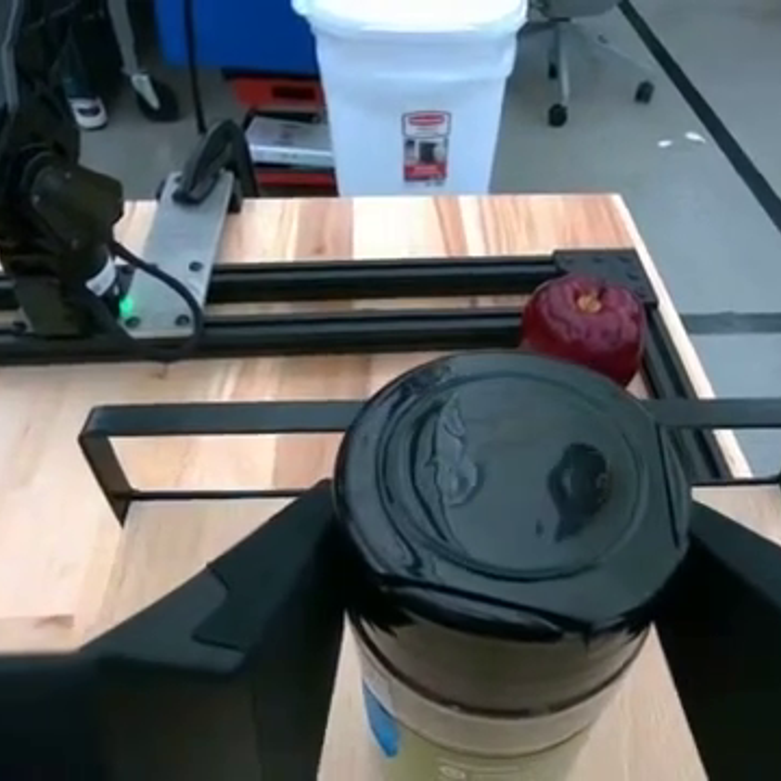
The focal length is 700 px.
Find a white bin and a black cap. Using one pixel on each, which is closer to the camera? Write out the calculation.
White bin: at (415, 55), depth ≈ 131.8 cm
Black cap: at (510, 487), depth ≈ 8.2 cm
Compare the depths: 8.2 < 131.8
Answer: black cap
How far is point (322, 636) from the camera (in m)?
0.08
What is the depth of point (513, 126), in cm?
228.1
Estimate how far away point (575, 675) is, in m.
0.08
